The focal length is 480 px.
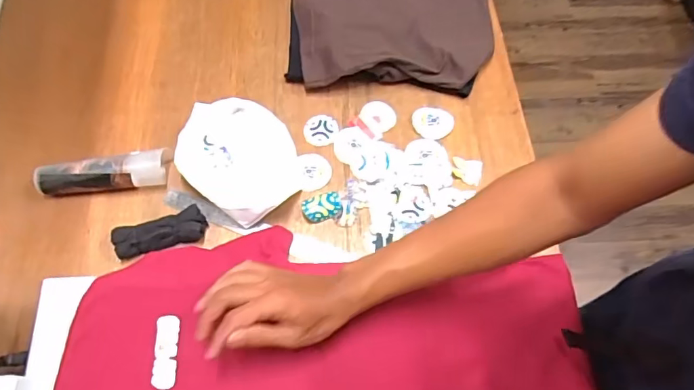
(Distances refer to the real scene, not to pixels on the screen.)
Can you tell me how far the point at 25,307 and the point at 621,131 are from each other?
2.360 feet

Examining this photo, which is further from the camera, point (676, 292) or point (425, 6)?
point (425, 6)

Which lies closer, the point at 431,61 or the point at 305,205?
the point at 305,205

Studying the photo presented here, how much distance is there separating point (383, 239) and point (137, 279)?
33.7cm

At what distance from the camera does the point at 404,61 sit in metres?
0.77

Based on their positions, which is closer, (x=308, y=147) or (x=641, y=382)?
(x=641, y=382)

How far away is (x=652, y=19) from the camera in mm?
2038

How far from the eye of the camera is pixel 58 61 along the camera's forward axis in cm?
82.2

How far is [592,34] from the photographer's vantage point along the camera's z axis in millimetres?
1995

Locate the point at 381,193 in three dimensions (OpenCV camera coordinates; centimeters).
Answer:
(5.2, -0.1, 72.4)

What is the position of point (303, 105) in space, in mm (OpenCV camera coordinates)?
(-72, -148, 792)

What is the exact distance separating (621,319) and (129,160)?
2.208 feet

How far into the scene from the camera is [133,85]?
2.638 ft

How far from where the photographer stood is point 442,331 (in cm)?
54.4

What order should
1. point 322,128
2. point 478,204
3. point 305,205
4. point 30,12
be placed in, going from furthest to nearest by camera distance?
point 30,12 → point 322,128 → point 305,205 → point 478,204

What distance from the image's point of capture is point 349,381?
0.52 metres

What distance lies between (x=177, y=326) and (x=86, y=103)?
0.47 m

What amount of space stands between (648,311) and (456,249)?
0.767ft

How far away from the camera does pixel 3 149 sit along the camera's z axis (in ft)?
2.42

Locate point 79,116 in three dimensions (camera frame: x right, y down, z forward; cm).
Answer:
(-44.6, -13.0, 77.9)

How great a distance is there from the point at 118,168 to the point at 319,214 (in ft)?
0.98

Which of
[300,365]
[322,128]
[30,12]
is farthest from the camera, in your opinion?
[30,12]

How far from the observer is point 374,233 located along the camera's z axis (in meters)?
0.70
